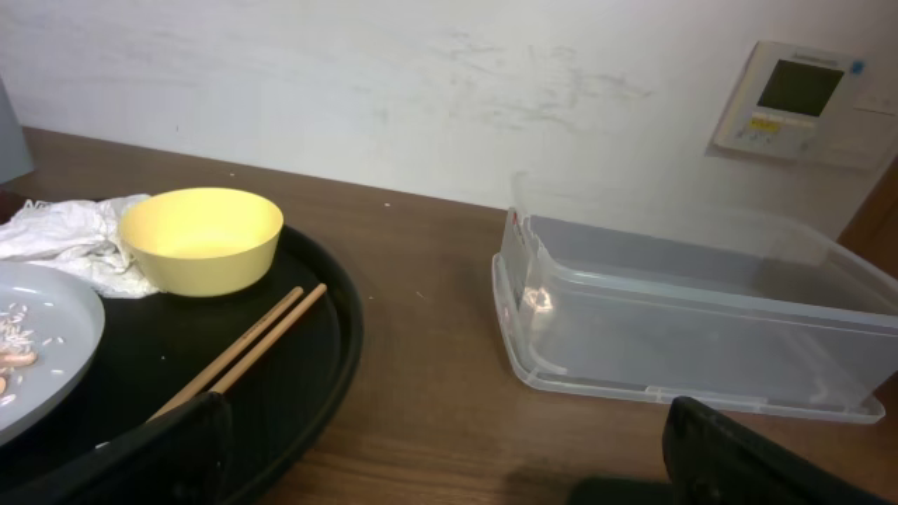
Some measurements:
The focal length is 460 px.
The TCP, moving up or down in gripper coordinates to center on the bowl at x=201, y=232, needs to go 84 mm down.
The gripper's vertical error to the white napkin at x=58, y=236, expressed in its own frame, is 60 mm down.
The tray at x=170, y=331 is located 302 mm from the end effector's fingertips.
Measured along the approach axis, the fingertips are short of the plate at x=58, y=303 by 199 mm.
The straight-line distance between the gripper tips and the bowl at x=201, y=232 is 388 mm.
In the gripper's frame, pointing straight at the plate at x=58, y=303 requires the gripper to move down.
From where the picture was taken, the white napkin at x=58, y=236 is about 339 mm away.
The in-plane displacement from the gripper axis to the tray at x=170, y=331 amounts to 197 mm left and 116 mm down.
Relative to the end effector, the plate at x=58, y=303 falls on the left.
